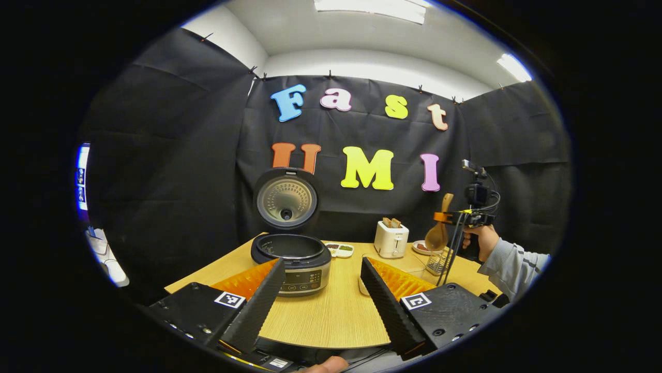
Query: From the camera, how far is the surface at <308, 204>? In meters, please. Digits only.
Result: 0.556
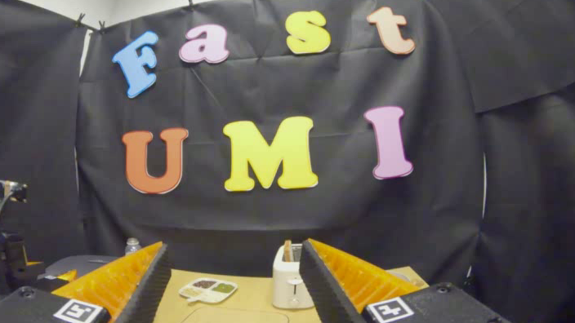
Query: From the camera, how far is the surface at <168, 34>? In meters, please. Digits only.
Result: 1.023
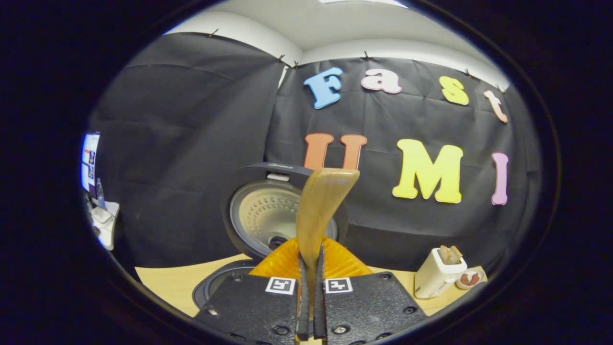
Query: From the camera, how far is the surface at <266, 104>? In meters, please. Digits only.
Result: 0.863
